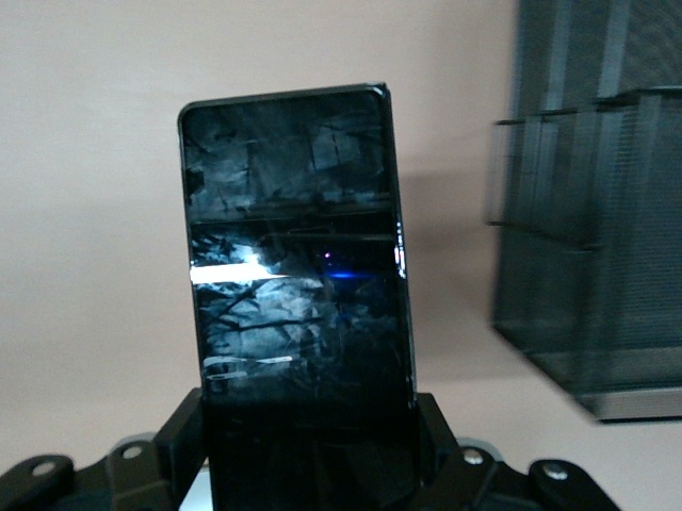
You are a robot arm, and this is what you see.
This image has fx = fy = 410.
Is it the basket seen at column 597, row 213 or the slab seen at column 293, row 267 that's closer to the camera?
the slab
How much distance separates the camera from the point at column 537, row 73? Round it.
33 cm
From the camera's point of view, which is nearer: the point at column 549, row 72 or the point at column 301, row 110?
the point at column 301, row 110
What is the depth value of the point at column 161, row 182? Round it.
34 cm
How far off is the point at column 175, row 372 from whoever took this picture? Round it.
38 cm
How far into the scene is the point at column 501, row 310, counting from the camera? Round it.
39 cm
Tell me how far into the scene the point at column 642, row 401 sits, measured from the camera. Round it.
26 cm
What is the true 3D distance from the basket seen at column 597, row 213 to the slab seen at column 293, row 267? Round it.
21 cm
